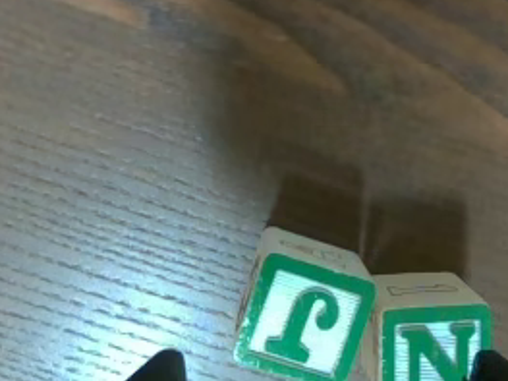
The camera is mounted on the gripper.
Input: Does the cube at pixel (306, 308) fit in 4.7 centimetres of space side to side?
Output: yes
